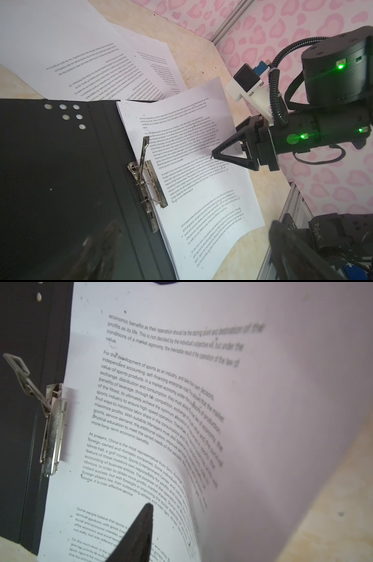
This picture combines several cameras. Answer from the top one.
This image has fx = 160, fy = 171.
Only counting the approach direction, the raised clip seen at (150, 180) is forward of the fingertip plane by 4.8 inches.
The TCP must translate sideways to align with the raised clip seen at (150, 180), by 2.4 inches left.
